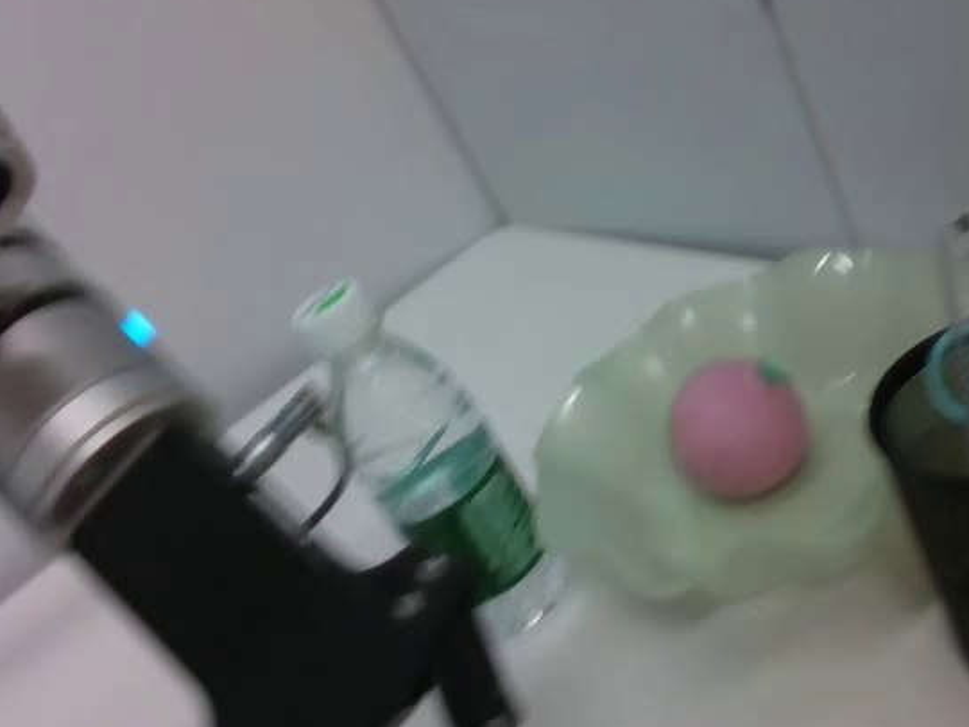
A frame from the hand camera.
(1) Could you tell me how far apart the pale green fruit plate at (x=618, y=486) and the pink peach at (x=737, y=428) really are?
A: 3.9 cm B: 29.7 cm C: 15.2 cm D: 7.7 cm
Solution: D
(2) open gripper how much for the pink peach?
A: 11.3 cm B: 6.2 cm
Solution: B
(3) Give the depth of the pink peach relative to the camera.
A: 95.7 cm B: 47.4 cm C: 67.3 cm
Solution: B
